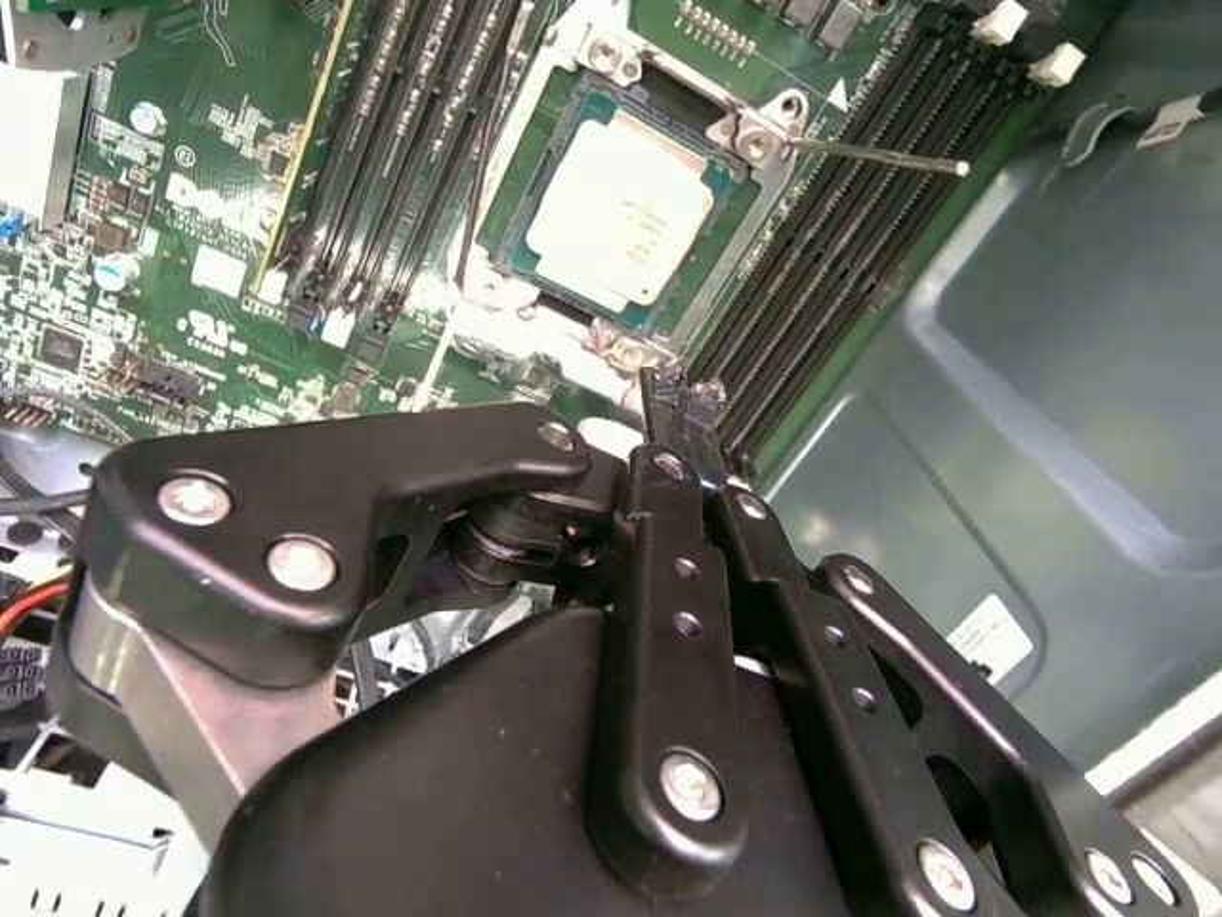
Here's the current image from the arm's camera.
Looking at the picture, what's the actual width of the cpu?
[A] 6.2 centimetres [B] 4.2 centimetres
[B] 4.2 centimetres
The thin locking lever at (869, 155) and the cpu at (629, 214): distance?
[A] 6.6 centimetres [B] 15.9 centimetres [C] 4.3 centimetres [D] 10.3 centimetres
[A] 6.6 centimetres
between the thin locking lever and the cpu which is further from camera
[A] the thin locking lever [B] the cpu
[B] the cpu
